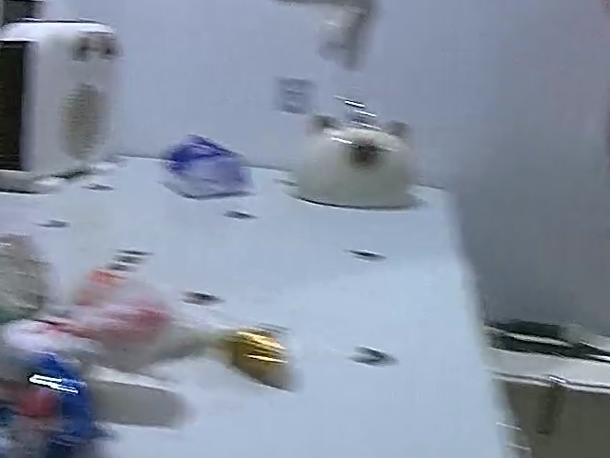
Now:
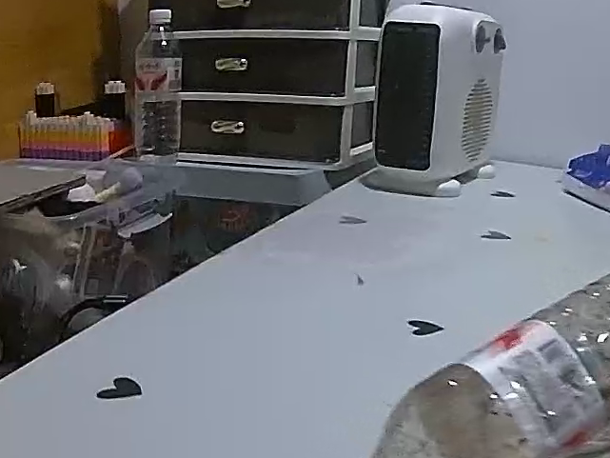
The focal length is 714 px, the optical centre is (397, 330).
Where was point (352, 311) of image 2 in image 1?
out of view
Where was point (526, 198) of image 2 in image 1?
[120, 189]
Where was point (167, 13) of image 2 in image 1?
out of view
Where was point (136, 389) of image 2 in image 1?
out of view
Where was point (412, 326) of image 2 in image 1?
out of view
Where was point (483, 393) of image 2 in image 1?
out of view
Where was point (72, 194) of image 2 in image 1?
out of view
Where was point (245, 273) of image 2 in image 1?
out of view
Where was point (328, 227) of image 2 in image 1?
out of view
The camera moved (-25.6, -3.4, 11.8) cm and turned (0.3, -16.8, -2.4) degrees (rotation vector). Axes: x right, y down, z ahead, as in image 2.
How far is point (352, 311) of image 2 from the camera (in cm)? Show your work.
Same point in image 1: out of view, so can't triangulate
Depth by eye ≈ 51.7 cm
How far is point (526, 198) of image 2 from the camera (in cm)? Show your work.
Same point in image 1: (120, 189)
Lens distortion: too large to triangulate
Depth by eye ≈ 87.6 cm
